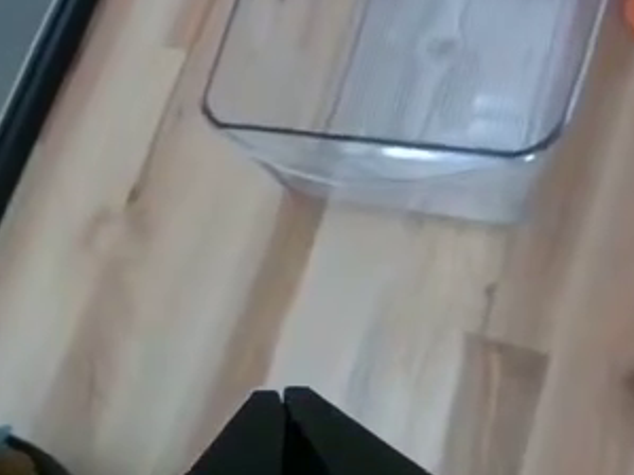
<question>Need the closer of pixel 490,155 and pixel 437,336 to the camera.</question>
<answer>Pixel 490,155.</answer>
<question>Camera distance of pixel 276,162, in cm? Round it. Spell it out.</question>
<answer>Thirty centimetres.</answer>
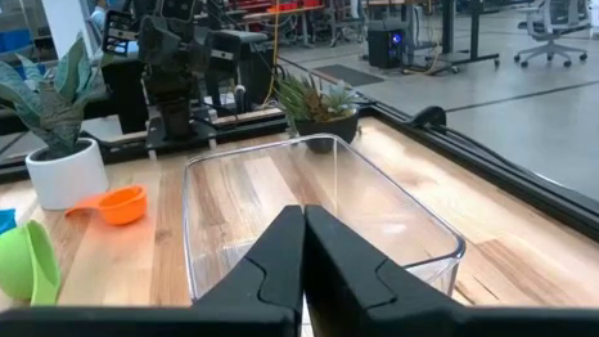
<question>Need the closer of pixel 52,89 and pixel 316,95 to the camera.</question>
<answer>Pixel 52,89.</answer>
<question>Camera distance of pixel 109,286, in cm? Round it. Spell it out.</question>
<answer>Thirty-nine centimetres.</answer>
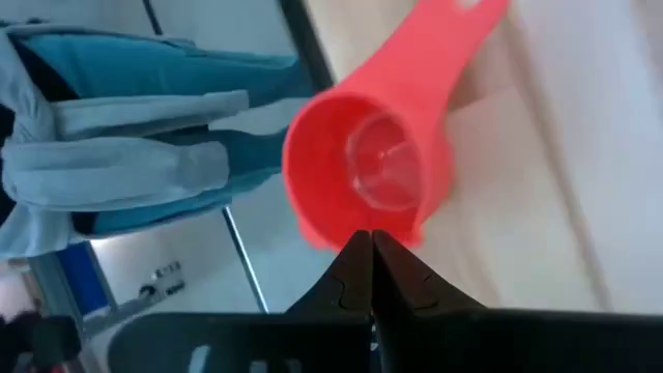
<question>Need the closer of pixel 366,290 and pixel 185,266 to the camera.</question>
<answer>Pixel 366,290.</answer>
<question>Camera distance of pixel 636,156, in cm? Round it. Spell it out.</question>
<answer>Fourteen centimetres.</answer>
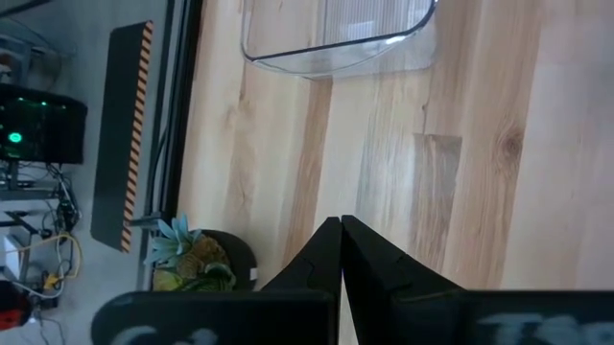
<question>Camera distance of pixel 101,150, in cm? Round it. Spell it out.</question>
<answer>Two hundred twenty centimetres.</answer>
